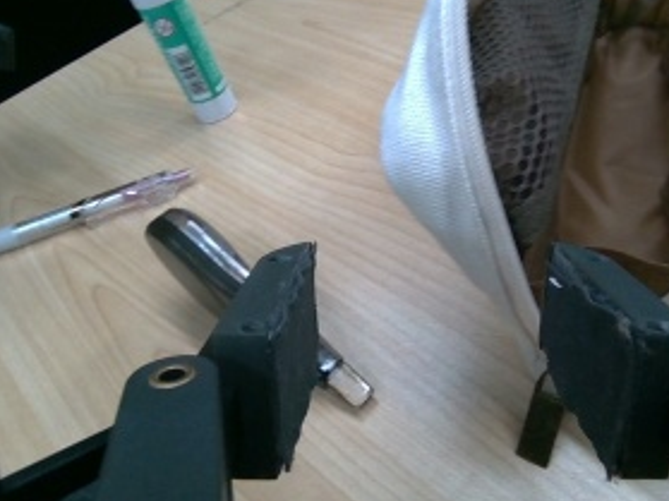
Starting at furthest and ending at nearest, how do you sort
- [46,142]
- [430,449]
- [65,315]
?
[46,142] → [65,315] → [430,449]

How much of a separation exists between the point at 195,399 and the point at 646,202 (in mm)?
188

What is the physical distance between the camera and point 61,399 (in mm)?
213

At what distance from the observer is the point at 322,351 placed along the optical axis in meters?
0.18

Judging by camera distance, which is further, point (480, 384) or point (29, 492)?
point (480, 384)

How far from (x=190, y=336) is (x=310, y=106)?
0.15 m

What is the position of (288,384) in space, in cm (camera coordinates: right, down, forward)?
(-0.6, 1.9, 7.6)

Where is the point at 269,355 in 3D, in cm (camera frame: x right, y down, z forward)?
(-0.8, 1.4, 7.0)

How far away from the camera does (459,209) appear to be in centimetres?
11.0

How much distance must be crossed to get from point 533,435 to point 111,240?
0.22 metres

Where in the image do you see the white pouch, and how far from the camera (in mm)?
(444,168), 108 mm

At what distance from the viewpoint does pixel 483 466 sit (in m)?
0.15

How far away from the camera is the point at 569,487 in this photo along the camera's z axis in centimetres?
13.9

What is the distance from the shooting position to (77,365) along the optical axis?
22.2cm

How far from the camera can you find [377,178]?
0.25m

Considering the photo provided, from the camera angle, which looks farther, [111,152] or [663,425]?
[111,152]

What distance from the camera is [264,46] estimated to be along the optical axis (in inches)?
14.72

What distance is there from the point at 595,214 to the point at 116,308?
0.20 metres
